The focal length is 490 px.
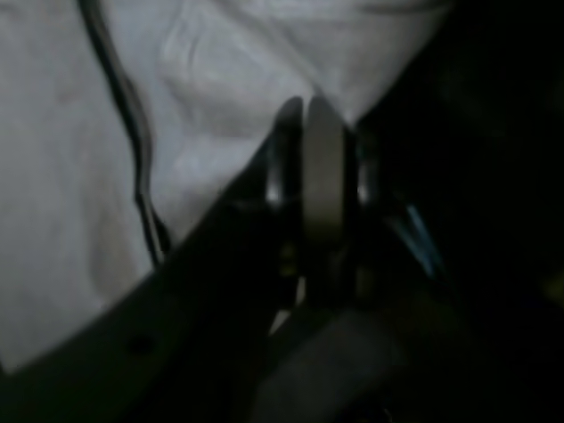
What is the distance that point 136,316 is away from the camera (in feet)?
0.217

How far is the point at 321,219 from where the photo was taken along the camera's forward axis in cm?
8.9

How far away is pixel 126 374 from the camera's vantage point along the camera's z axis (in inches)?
2.26

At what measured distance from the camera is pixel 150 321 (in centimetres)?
6.5

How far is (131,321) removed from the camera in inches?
2.56
